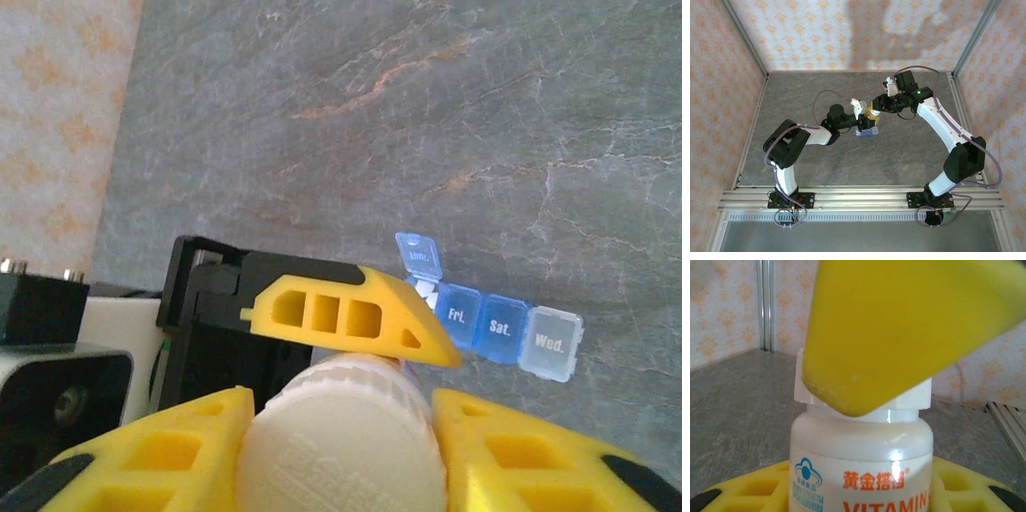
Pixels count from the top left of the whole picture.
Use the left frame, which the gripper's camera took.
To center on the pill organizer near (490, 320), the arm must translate right.
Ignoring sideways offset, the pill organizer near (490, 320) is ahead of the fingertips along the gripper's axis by 148 millimeters.
